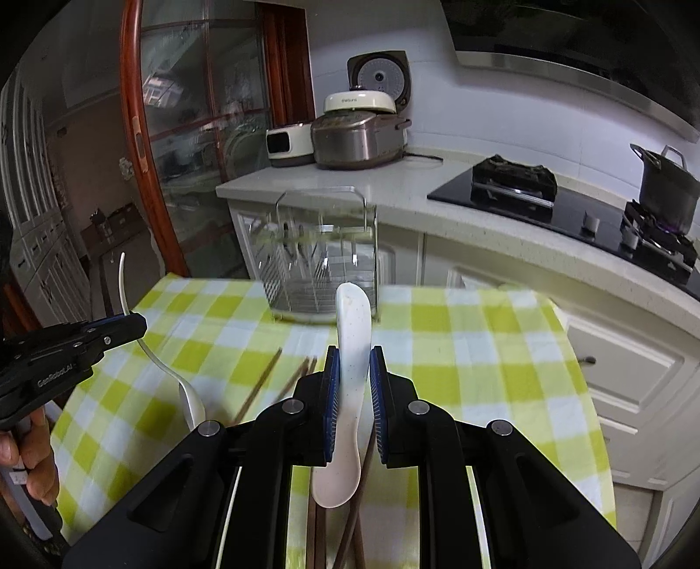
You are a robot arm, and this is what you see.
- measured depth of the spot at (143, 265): 255cm
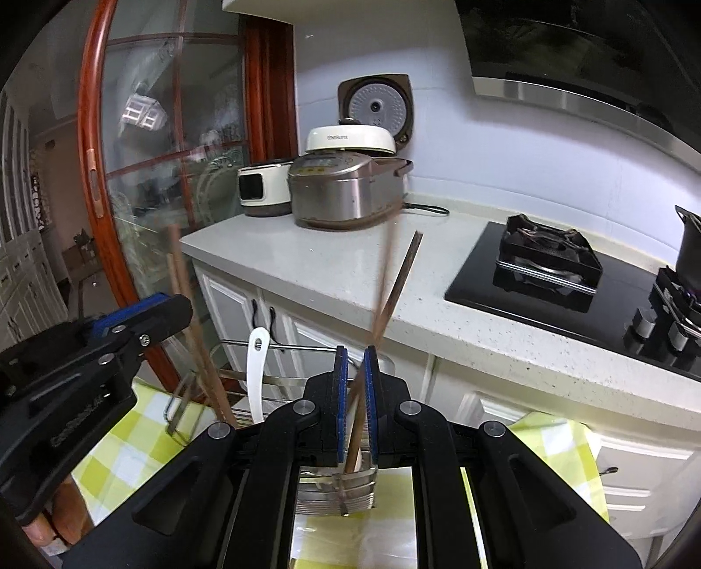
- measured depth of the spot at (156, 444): 25cm
